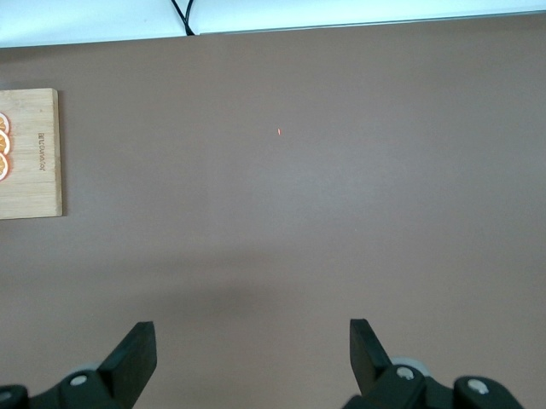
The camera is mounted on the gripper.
Operator: What distance separates the cutting board at 34,169 from the camera, in millimeters?
Robot: approximately 605 mm
Operator: What's the distance from my viewpoint to point 402,25, in millimeters?
Robot: approximately 611 mm
Operator: How much distance separates the camera from point 338,119, in millimeters?
Robot: approximately 609 mm
Operator: If I'm looking through this camera, how far away is point 290,390, in millimeters?
Robot: approximately 596 mm
